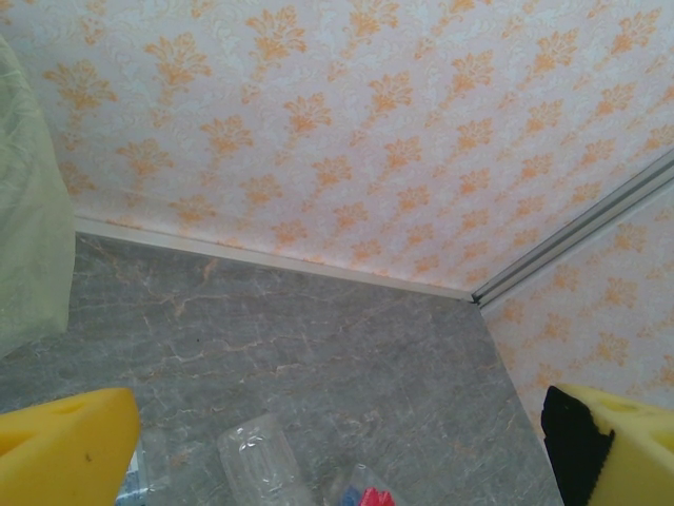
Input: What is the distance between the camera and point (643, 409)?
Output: 7.5 cm
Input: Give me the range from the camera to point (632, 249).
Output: 68.0 cm
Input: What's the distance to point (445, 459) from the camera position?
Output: 56.2 cm
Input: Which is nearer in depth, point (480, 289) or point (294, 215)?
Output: point (294, 215)
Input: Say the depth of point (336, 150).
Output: 51.2 cm
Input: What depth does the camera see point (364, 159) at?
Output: 53.4 cm
